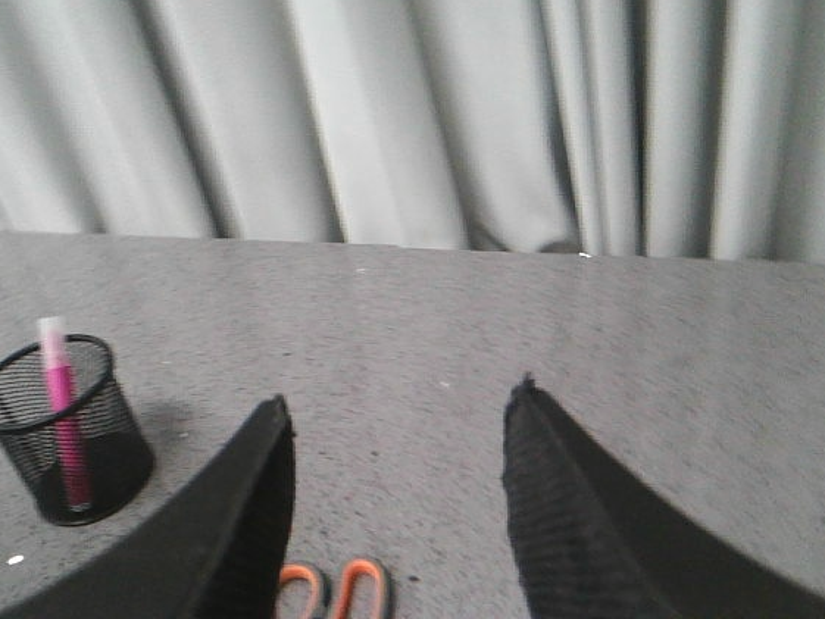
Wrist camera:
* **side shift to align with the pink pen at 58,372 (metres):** 0.230 left
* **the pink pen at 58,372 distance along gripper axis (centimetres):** 33.3
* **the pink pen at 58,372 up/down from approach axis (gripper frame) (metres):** 0.177 down
